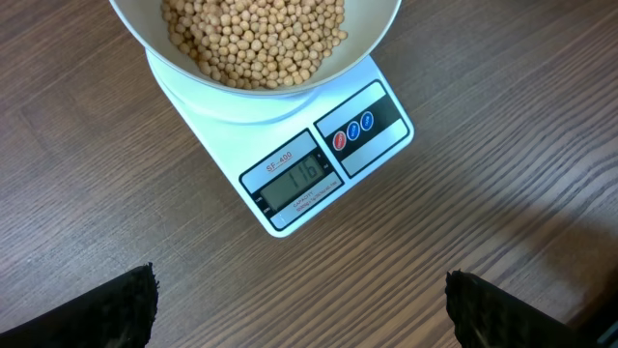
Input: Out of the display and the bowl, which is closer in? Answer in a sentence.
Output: The bowl sits closer.
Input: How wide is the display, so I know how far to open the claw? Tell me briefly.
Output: Best guess: 0.02 m.
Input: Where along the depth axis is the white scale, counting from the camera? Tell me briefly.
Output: 0.25 m.
